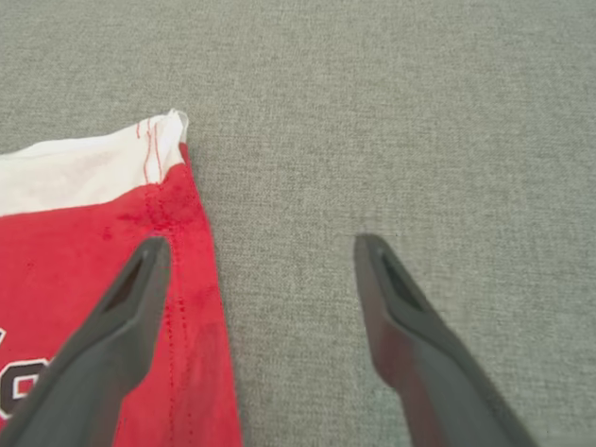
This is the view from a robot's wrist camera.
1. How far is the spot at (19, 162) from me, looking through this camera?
17.0 cm
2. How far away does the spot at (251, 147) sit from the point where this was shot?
18.9 cm
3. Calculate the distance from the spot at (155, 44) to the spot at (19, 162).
9.3 cm
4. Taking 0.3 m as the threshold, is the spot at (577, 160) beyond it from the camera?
No
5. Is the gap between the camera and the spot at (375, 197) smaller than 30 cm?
Yes
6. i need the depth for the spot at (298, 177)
18.2 cm
